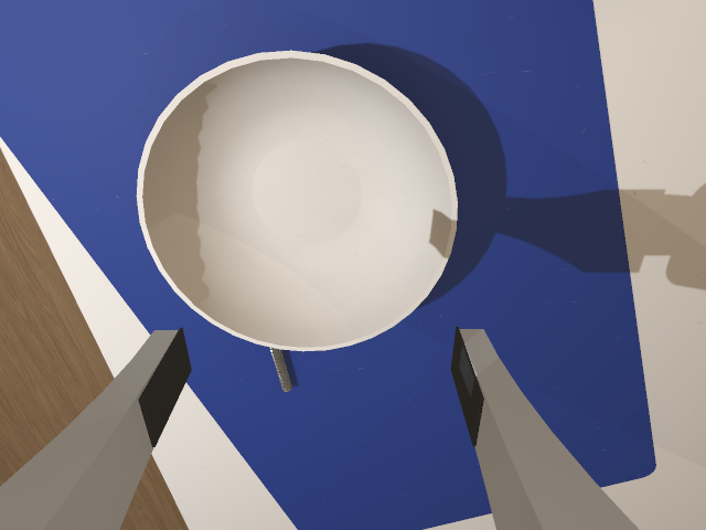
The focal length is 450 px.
The bowl @ (297, 201) or the bolt @ (281, 369), which one's closer?
[a] the bolt
[b] the bowl
[b] the bowl

What depth would a depth sensor at the camera report for the surface at (47, 140)?
[a] 15 centimeters
[b] 27 centimeters
[c] 9 centimeters
[d] 5 centimeters
[b] 27 centimeters

Find the distance between the surface at (332, 242) and the camera.
[a] 30 centimeters
[b] 15 centimeters
[a] 30 centimeters

Range to the surface at (528, 29)?
[a] 51 centimeters
[b] 24 centimeters
[b] 24 centimeters

